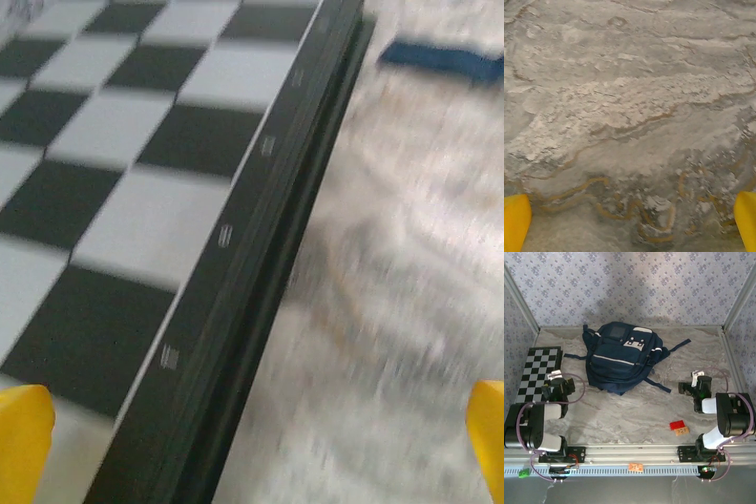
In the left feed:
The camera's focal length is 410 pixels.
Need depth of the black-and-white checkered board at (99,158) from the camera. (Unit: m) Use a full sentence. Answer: From the lens, the black-and-white checkered board at (99,158) is about 0.152 meters away.
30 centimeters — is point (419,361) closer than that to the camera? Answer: yes
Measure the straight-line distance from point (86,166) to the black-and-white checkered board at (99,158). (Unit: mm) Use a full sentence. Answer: Taking depth into account, point (86,166) and the black-and-white checkered board at (99,158) are 6 millimeters apart.
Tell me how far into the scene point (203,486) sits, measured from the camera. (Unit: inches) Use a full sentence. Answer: Point (203,486) appears at a camera distance of 4.5 inches.
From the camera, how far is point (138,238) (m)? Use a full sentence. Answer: The estimated depth of point (138,238) from the camera is 0.128 meters.
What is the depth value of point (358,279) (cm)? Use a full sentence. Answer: The depth of point (358,279) is 15.8 centimeters.
